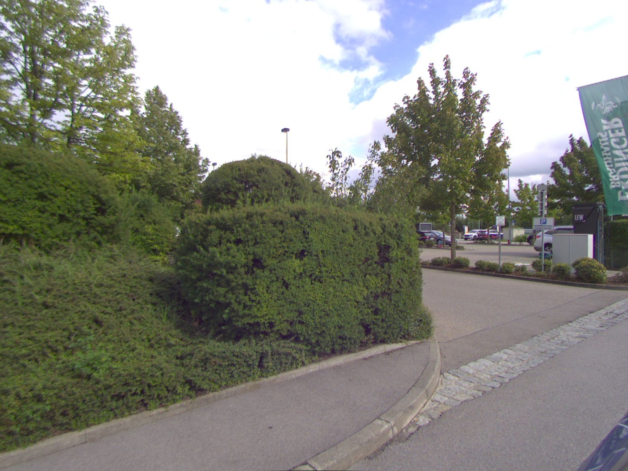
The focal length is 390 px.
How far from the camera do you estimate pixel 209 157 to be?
22.7 meters

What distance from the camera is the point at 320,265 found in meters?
3.79

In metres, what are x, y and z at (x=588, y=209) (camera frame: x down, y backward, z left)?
(-0.90, -13.80, -9.76)

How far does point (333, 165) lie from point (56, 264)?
157 inches

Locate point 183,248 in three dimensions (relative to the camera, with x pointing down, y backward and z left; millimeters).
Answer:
(115, -3648, 1214)

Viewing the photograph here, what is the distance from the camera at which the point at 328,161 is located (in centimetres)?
632

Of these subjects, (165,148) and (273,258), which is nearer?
(273,258)

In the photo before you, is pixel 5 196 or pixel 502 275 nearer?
pixel 5 196

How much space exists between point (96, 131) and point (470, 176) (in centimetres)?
1253

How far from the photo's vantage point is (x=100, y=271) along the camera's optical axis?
370 centimetres

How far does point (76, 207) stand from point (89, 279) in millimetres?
1129

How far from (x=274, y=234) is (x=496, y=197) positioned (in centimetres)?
4368

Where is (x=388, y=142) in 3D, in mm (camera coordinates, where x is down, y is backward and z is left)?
(-1334, -5764, -1105)

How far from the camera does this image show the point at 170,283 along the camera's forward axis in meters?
3.97

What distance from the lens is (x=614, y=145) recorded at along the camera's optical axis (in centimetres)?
1297

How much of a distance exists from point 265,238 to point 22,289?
1932 millimetres

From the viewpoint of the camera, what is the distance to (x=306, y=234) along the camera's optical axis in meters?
3.74

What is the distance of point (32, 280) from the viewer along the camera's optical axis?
3.15 m

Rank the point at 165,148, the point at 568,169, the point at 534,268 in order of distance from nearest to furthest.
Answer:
1. the point at 534,268
2. the point at 165,148
3. the point at 568,169

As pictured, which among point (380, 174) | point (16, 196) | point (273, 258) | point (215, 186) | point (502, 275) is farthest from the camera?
point (502, 275)

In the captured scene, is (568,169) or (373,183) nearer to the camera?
(373,183)

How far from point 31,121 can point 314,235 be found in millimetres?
11307

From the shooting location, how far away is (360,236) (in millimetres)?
4099
